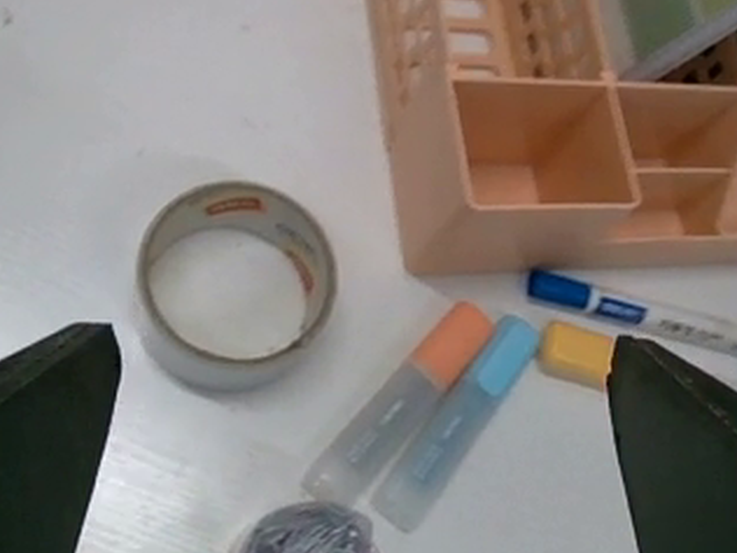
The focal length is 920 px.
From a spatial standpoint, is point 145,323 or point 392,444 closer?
point 145,323

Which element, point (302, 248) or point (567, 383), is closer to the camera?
point (302, 248)

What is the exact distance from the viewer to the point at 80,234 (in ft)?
1.383

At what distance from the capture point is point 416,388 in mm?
427

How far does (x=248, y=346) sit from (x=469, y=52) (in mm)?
213

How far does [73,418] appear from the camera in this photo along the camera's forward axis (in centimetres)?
13.5

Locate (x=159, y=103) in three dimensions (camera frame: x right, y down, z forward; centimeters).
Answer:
(-10.3, -8.5, 45.2)

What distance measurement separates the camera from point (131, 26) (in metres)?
0.462

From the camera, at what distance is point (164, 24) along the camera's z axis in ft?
1.535

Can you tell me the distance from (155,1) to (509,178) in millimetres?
207

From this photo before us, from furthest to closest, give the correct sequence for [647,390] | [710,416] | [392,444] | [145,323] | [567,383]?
[567,383], [392,444], [145,323], [647,390], [710,416]

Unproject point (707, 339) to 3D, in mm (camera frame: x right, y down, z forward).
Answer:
(182, 34, 485)

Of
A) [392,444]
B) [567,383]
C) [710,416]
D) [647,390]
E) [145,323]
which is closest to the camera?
[710,416]

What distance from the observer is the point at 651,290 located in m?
0.495

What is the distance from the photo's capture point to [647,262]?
0.492 metres

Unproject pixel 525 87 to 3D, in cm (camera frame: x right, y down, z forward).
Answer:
(7.2, -8.6, 41.2)

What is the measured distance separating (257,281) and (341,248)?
0.046 m

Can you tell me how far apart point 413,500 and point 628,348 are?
0.293 meters

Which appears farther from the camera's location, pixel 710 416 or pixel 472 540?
pixel 472 540

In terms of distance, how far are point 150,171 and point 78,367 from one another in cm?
31.6

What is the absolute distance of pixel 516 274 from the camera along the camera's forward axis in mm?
475

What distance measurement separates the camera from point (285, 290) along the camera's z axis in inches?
17.23

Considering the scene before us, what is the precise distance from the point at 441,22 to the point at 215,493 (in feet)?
0.753
